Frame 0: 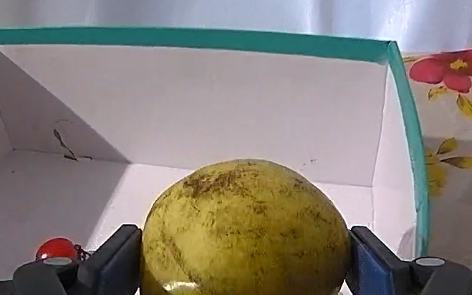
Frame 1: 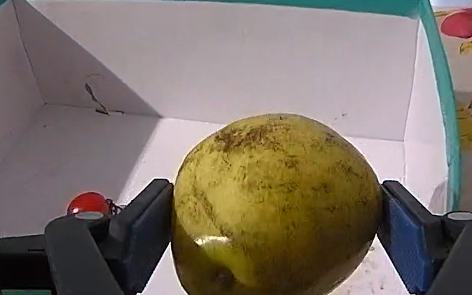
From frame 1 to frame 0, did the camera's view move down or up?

Up.

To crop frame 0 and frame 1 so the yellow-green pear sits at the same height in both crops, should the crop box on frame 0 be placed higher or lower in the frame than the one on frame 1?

Lower.

